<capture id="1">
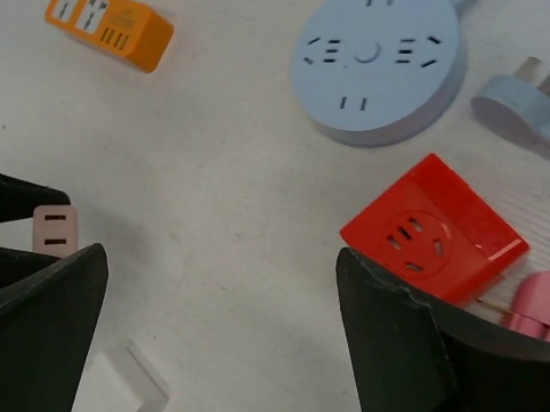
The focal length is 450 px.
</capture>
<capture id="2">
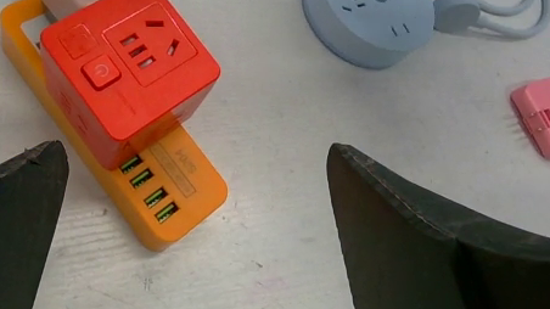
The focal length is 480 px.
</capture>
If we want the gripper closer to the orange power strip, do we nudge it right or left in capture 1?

left

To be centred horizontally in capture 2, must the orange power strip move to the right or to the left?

right

